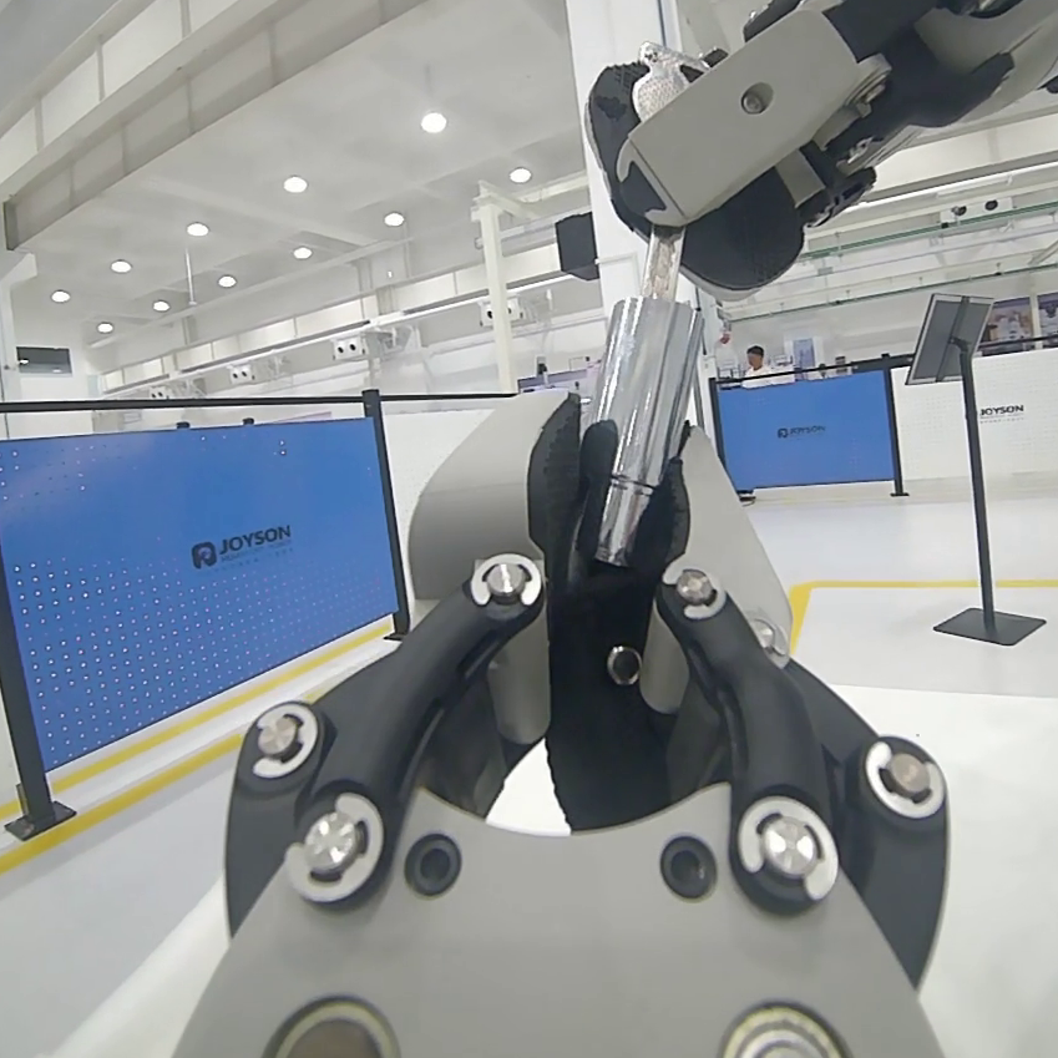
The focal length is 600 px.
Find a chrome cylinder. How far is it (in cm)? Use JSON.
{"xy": [648, 364], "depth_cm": 11.4}
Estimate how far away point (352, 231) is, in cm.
612.5
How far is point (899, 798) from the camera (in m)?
0.07
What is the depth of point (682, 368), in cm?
11.5
